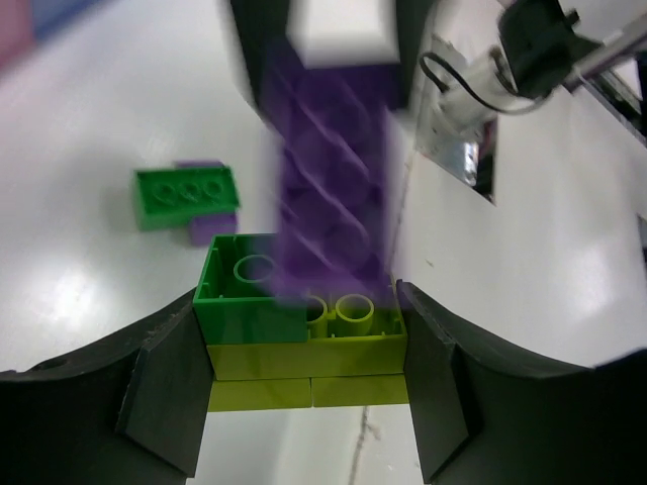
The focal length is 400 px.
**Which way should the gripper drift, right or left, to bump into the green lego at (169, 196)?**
Left.

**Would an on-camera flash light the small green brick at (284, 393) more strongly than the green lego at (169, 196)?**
Yes.

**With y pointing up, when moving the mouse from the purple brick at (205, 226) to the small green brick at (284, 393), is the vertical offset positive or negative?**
Negative.

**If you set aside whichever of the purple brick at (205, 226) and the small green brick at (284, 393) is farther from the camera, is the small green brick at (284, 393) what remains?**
Yes.

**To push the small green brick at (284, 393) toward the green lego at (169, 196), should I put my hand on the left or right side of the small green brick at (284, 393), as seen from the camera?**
Right.

